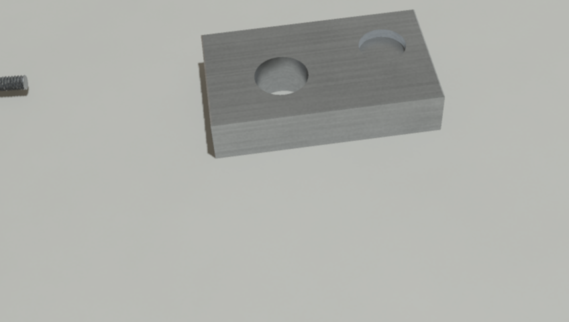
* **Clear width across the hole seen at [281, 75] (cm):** 1.7cm
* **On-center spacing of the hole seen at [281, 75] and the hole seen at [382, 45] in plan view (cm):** 3.4cm
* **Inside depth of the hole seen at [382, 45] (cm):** 0.3cm
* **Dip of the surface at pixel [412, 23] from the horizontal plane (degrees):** 0 degrees
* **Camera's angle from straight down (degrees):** 41 degrees
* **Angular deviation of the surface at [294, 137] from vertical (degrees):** 0 degrees
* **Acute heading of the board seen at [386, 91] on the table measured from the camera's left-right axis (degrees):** 8 degrees
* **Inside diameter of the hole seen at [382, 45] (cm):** 1.5cm
